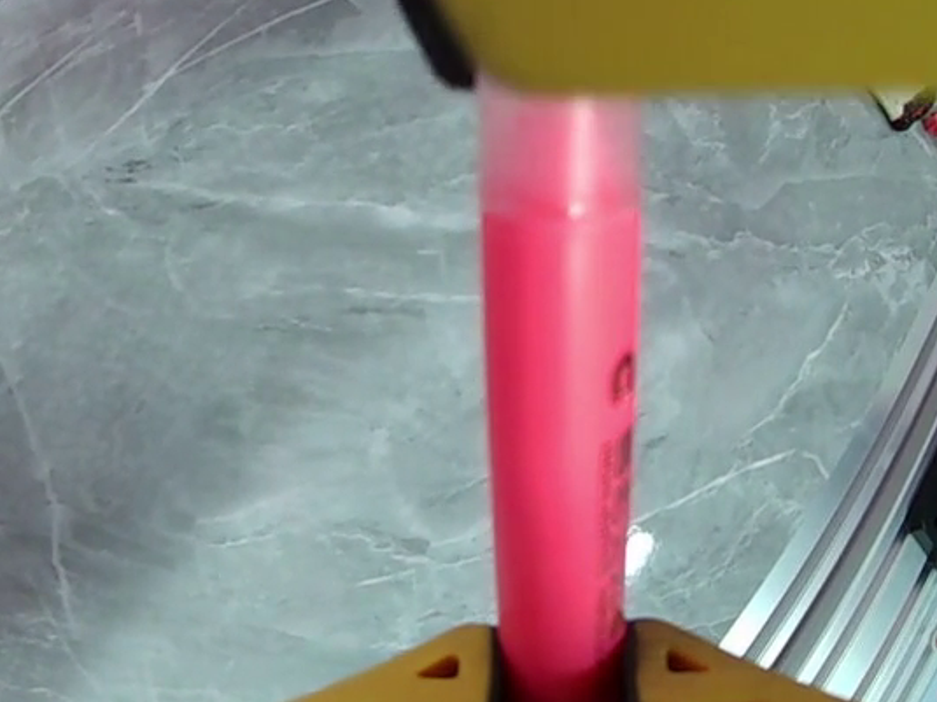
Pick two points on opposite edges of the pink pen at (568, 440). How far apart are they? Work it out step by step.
Physical span ≈ 1.3 cm
Endpoints: (492, 442), (632, 439)
Span in the image = sqrt((632 - 492)^2 + (442 - 439)^2) = 140 px
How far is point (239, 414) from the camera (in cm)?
21.1
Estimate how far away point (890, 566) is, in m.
0.31
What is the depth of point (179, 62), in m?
0.23
